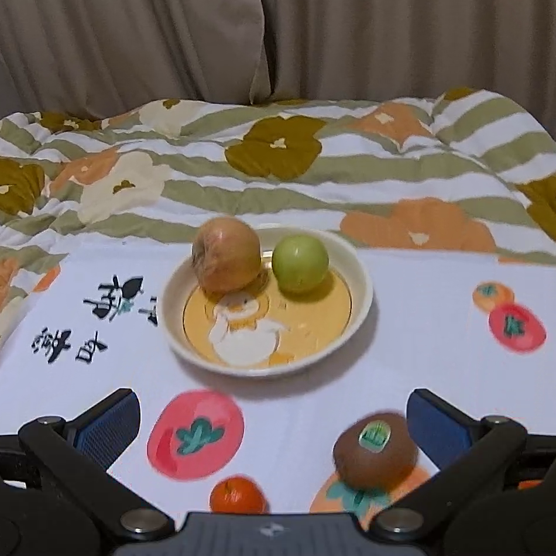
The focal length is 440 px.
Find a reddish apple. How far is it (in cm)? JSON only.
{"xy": [226, 263], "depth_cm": 40.1}
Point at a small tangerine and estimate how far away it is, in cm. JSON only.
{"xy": [237, 496], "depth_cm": 26.6}
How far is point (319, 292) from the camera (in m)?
0.430
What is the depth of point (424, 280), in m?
0.434
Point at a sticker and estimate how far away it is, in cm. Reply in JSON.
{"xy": [376, 450], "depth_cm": 26.9}
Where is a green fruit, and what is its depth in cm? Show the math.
Location: (299, 261)
Edges: (300, 234), (300, 292)
Apparent size = 292 - 234 = 58 px
Actual size ≈ 5.6 cm
Depth = focal length · actual size / apparent size = 440 · 5.6 / 58 = 42.5 cm
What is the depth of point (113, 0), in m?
1.181
